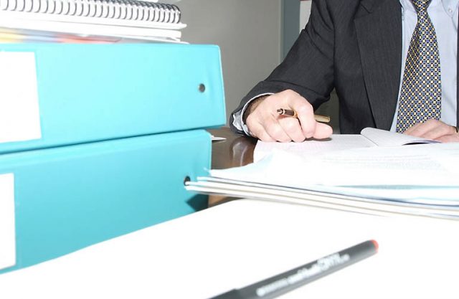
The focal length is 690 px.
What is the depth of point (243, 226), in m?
0.592
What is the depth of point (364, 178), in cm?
63.4
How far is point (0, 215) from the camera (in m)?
0.605
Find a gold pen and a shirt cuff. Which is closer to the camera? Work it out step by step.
Gold pen: pixel (295, 115), depth ~ 91.2 cm
Shirt cuff: pixel (240, 113), depth ~ 105.9 cm
Compare the depths: 91.2 < 105.9
Closer to the camera: gold pen
